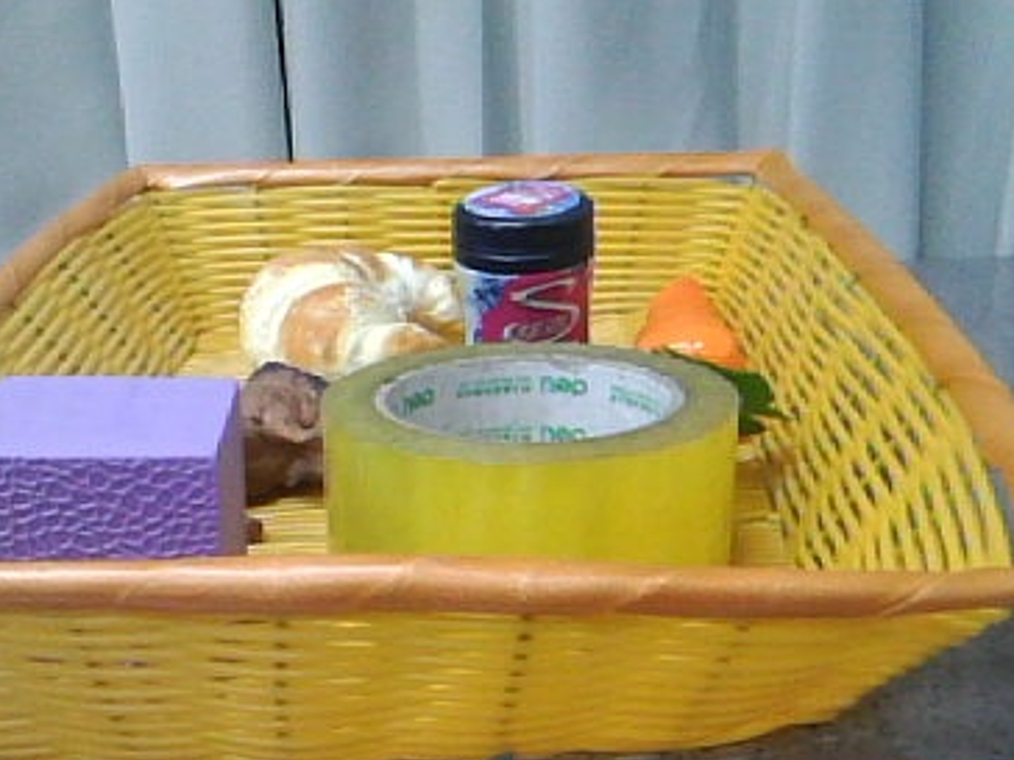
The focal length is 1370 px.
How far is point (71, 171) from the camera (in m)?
0.747
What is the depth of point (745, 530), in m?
0.404
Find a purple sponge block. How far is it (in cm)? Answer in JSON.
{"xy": [93, 466], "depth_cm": 29.9}
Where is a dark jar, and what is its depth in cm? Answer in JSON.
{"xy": [527, 265], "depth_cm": 44.9}
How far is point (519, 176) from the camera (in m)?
0.566
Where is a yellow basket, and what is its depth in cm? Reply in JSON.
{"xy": [402, 663], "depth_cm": 26.4}
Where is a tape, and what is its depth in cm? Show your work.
Pixel: (533, 449)
Opposite edges: (328, 443), (737, 460)
Size in pixels = sqrt((737 - 328)**2 + (460 - 443)**2) = 409 px
Real size ~ 10.2 cm
Distance from the camera = focal length * real size / size in pixels = 1370 * 10.2 / 409 = 34.2 cm
